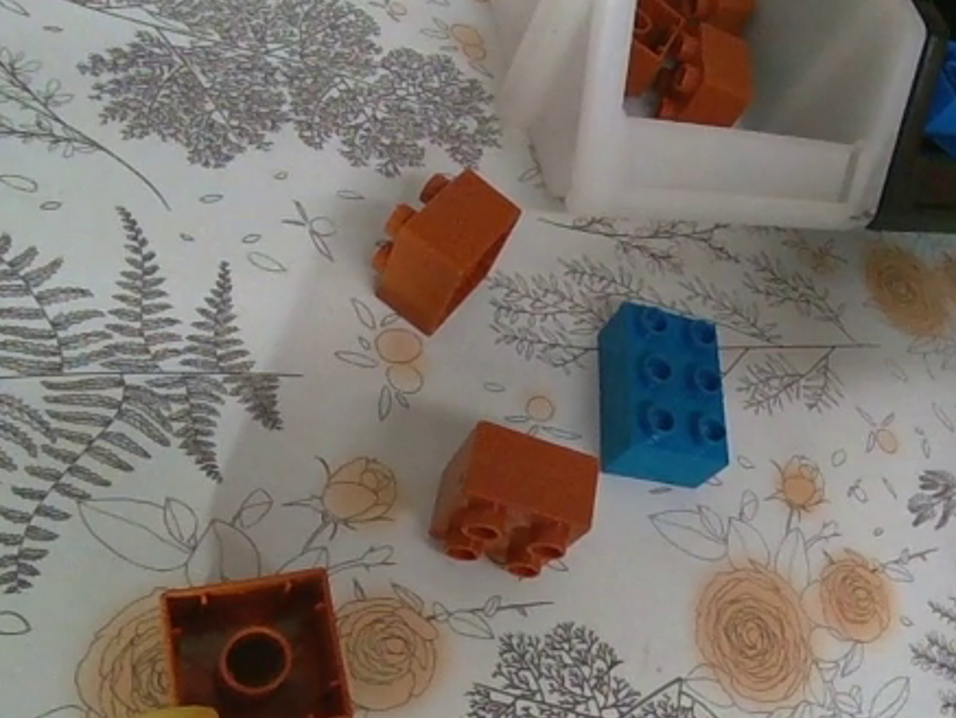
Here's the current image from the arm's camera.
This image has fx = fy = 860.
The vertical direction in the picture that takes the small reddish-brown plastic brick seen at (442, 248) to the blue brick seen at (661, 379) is down.
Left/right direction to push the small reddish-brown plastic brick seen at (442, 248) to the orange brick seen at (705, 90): right.
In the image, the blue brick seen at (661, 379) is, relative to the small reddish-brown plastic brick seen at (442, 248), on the right.
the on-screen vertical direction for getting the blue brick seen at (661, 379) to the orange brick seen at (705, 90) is up
